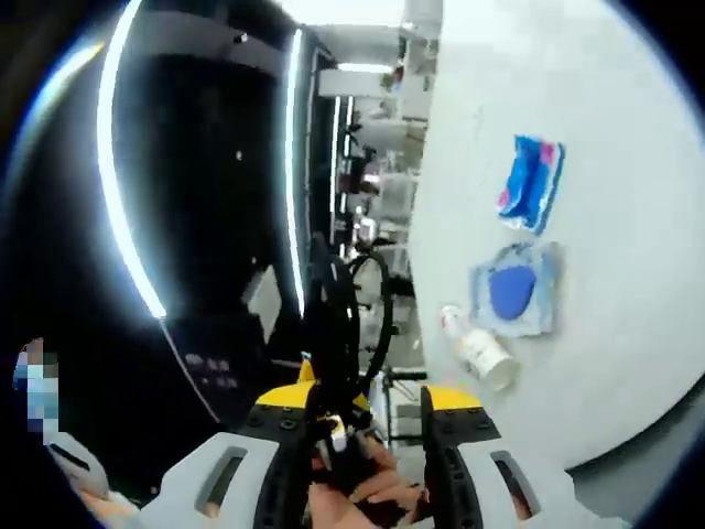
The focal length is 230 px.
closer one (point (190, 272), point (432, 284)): point (432, 284)
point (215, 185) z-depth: 82.8 in
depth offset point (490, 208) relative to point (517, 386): 5.1 in
